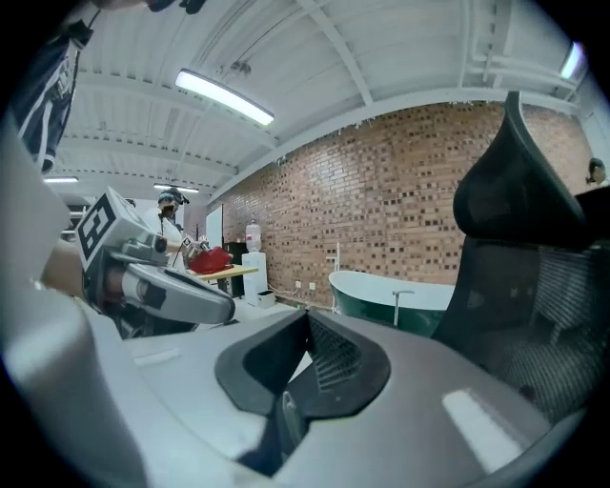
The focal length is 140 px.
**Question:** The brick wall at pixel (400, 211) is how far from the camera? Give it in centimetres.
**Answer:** Roughly 123.2cm from the viewpoint.

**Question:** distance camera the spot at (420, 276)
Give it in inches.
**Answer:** 44.4in or so.

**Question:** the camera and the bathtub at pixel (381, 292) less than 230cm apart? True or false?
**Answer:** true

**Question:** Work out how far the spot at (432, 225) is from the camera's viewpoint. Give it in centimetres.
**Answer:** Roughly 106.8cm.

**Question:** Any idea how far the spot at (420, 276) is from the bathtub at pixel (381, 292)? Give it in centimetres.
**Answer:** That's roughly 43.9cm.

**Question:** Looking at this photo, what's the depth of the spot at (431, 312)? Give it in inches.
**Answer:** 24.8in.

